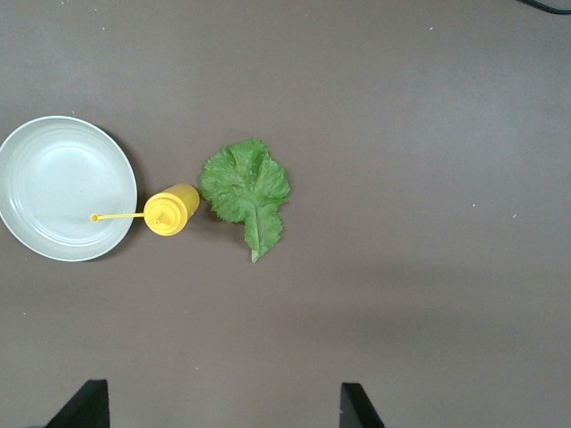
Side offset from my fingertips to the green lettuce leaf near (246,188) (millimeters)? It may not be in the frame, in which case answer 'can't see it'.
3 to the right
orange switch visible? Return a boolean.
False
